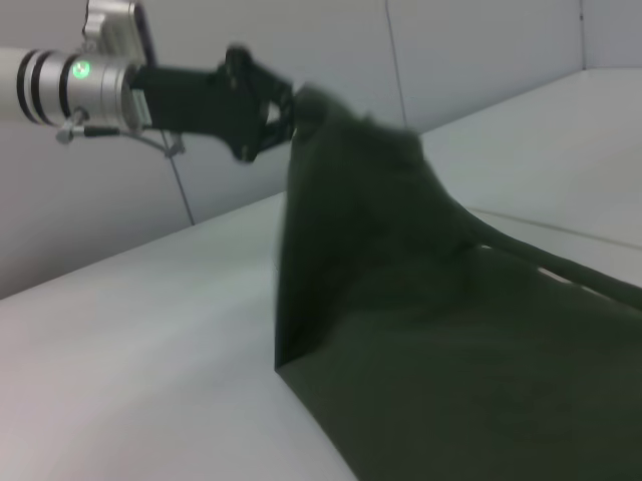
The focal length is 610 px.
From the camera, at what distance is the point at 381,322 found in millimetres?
472

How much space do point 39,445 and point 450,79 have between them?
2.807 ft

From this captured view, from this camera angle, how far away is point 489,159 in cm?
80.2

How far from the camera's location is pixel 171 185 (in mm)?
860

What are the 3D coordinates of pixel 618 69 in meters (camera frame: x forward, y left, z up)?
(1.119, -0.530, 0.314)

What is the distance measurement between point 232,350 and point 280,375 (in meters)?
0.074

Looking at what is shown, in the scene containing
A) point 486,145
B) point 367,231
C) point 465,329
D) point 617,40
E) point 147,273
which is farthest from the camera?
point 617,40

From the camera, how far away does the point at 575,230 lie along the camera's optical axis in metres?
0.549

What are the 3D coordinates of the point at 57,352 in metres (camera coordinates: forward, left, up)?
(0.570, 0.250, -0.103)

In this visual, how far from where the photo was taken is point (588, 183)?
64.4cm

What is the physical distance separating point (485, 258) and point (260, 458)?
0.269 meters

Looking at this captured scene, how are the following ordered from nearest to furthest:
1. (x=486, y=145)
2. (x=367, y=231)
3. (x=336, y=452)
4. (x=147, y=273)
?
(x=336, y=452), (x=367, y=231), (x=147, y=273), (x=486, y=145)

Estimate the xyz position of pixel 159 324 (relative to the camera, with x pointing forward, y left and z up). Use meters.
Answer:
(0.573, 0.157, -0.078)

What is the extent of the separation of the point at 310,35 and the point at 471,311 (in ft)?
1.942

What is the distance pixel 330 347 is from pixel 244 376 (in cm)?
6.8

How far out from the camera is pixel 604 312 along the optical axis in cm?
41.8

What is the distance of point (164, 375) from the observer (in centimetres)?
48.5

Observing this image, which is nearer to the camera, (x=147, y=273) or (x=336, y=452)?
(x=336, y=452)

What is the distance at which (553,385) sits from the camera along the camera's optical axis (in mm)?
361

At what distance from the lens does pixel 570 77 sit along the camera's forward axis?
1161 mm

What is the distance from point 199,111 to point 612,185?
0.420 meters

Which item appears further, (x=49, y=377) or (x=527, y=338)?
(x=49, y=377)

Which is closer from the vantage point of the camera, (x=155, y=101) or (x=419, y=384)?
(x=419, y=384)
